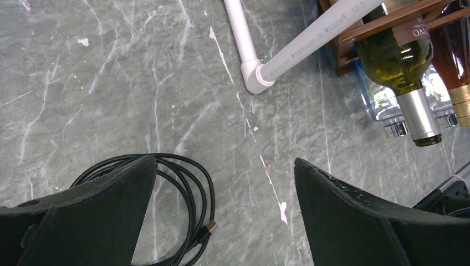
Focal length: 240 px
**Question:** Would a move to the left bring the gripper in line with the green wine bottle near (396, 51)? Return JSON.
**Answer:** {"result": false}

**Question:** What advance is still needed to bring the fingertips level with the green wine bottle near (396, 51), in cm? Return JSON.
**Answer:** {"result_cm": 16.7}

